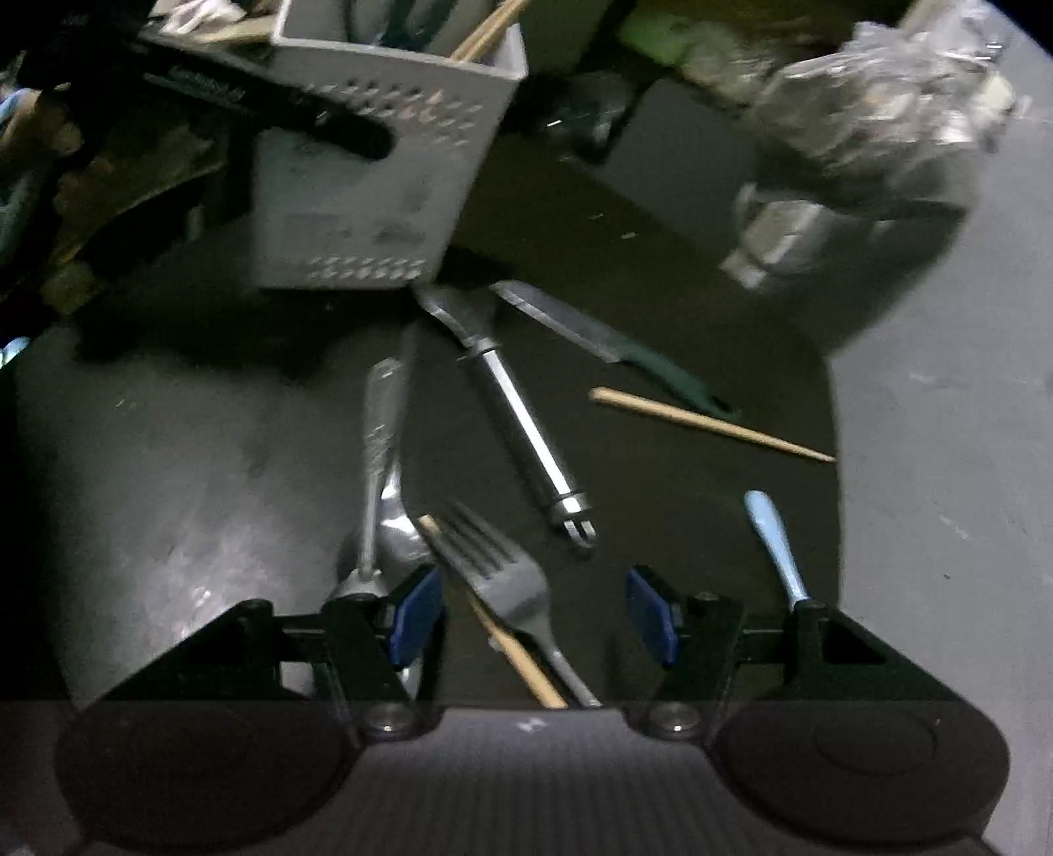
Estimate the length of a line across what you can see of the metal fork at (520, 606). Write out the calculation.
True size: about 2.3 cm
Opposite edges: (504, 623), (546, 582)
Apparent size = sqrt((546 - 504)^2 + (623 - 582)^2) = 59 px
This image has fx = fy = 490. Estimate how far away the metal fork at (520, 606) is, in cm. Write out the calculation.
Distance = focal length * true size / apparent size = 490 * 2.3 / 59 = 19.1 cm
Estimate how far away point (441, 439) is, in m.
0.228
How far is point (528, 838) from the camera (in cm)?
3.9
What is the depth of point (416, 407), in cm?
23.2
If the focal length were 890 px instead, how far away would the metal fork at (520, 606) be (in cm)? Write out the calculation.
Distance = focal length * true size / apparent size = 890 * 2.3 / 59 = 34.7 cm
